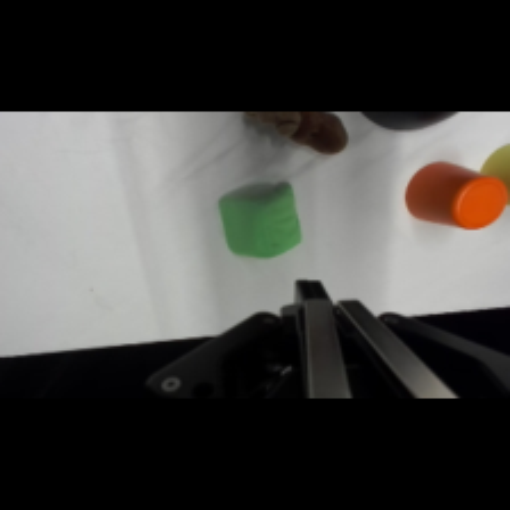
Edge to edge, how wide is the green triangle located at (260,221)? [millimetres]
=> 95
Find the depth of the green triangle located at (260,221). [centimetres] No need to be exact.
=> 32
